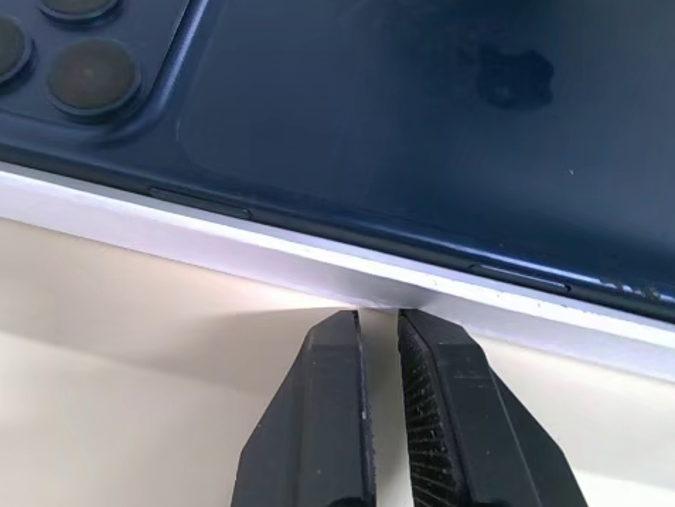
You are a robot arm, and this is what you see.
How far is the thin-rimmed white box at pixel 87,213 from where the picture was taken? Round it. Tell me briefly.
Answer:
Looks like 9cm.
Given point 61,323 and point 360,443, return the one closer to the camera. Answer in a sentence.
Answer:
The nearer one is point 360,443.
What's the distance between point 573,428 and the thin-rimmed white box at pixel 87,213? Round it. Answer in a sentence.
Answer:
My estimate is 9cm.
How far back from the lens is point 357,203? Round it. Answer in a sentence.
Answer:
That's 9cm.
